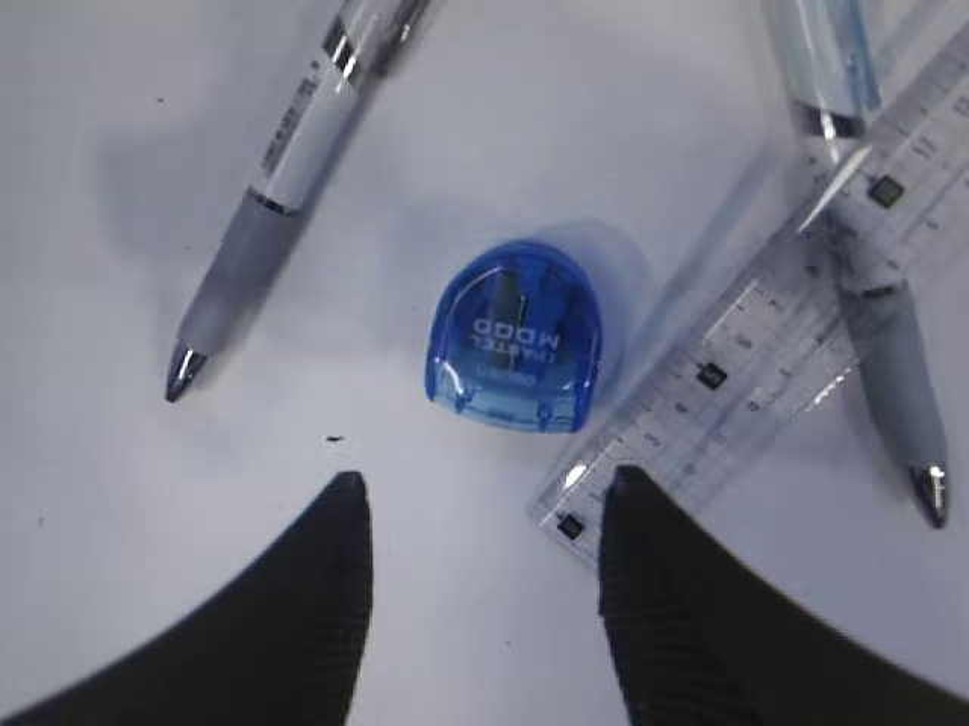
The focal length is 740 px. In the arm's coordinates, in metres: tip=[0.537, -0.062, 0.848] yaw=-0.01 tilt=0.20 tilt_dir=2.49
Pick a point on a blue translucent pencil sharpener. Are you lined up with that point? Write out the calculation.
Blue translucent pencil sharpener: at (517, 333)
Where the gripper would land: (504, 402)
Offset right in the picture ≈ 0.002 m
Offset up in the picture ≈ 0.015 m
Picture right, in the arm's axes = (cos(yaw), sin(yaw)) = (cos(-0.01), sin(-0.01)) = (1.000, -0.010)
Picture up, in the arm's axes = (-sin(yaw), cos(yaw)) = (0.010, 1.000)
Move = offset right · picture right + offset up · picture up = 0.002 · (1.000, -0.010) + 0.015 · (0.010, 1.000) = (0.002, 0.015) m
New position = tip + move = (0.537, -0.062) + (0.002, 0.015) = (0.539, -0.047) m
Length of the move = √(0.002² + 0.015²) = 0.015 m
Lined up (within 0.02 m)? 0.015 < 0.02, so yes
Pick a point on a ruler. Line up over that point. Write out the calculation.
Ruler: at (768, 351)
Where the gripper would land: (504, 402)
Offset right in the picture ≈ 0.056 m
Offset up in the picture ≈ 0.009 m
Picture right, in the arm's axes = (cos(yaw), sin(yaw)) = (cos(-0.01), sin(-0.01)) = (1.000, -0.010)
Picture up, in the arm's axes = (-sin(yaw), cos(yaw)) = (0.010, 1.000)
Move = offset right · picture right + offset up · picture up = 0.056 · (1.000, -0.010) + 0.009 · (0.010, 1.000) = (0.056, 0.008) m
New position = tip + move = (0.537, -0.062) + (0.056, 0.008) = (0.593, -0.054) m
Length of the move = √(0.056² + 0.008²) = 0.057 m
Lined up to begin with (within 0.02 m)? 0.057 ≥ 0.02, so no
